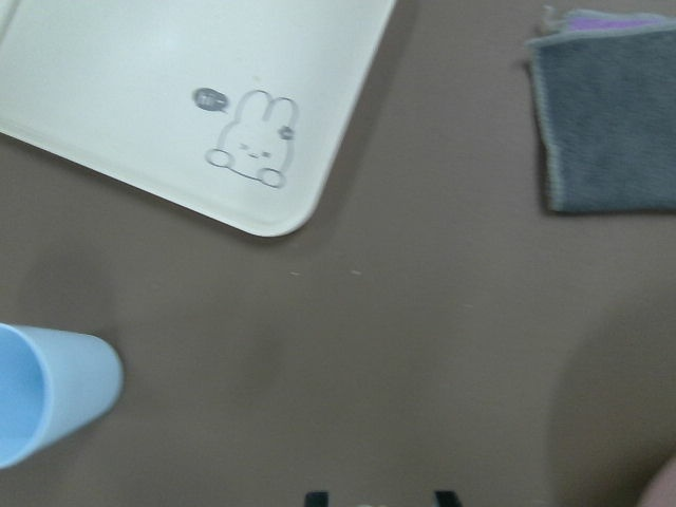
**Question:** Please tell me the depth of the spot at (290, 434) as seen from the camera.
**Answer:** 318 millimeters

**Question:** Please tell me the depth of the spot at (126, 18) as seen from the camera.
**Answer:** 375 millimeters

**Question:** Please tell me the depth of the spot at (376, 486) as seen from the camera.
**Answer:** 307 millimeters

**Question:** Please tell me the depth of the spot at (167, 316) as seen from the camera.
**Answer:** 341 millimeters

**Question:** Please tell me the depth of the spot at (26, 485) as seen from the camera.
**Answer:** 342 millimeters

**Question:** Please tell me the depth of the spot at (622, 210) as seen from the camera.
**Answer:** 304 millimeters

